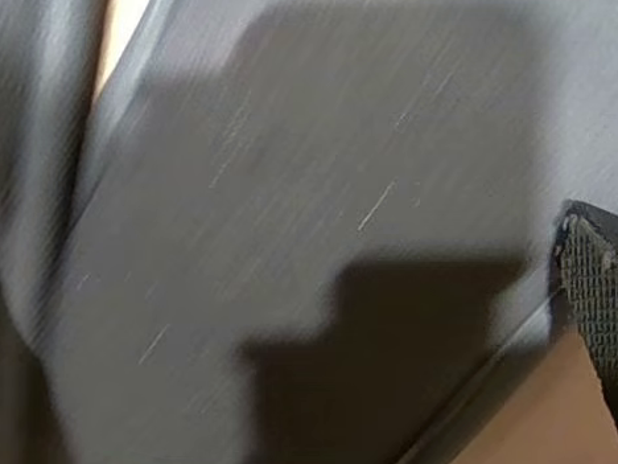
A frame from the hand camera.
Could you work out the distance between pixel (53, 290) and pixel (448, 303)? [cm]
about 8.0 cm
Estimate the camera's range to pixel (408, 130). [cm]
about 16.4 cm
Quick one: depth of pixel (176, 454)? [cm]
about 18.3 cm
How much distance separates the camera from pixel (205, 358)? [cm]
about 18.0 cm
